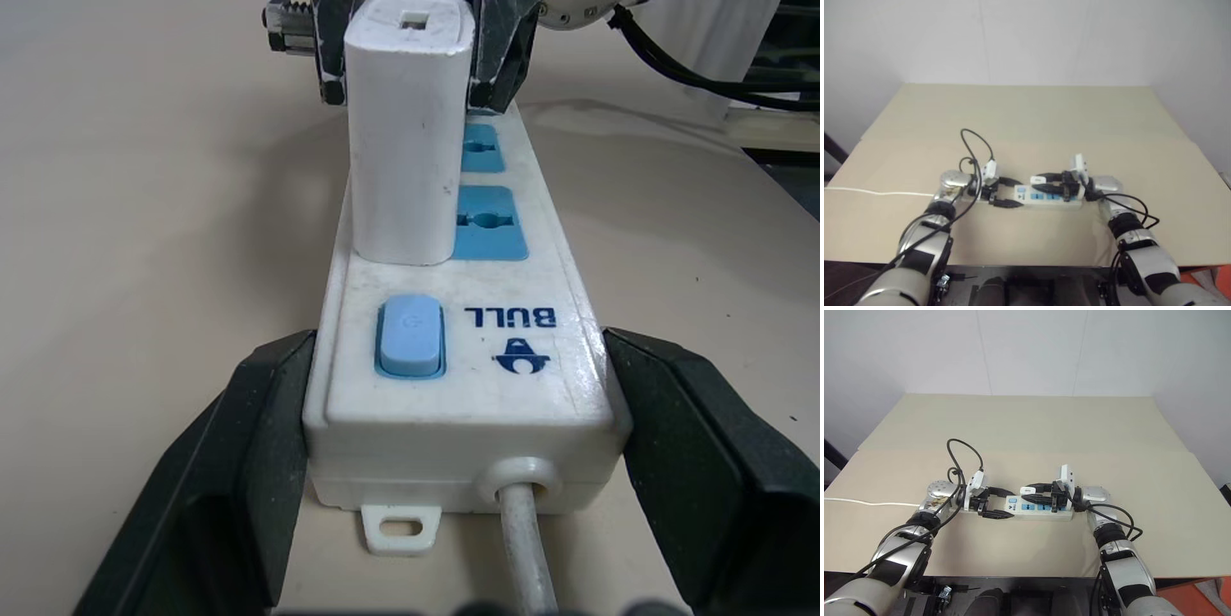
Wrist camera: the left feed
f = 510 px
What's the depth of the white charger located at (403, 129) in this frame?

That's 0.087 metres.

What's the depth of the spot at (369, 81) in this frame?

That's 0.084 metres.

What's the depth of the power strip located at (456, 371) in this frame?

That's 0.092 metres.

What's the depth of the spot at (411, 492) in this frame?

That's 0.098 metres.

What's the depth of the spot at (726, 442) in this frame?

That's 0.064 metres.

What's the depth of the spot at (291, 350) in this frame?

That's 0.092 metres.

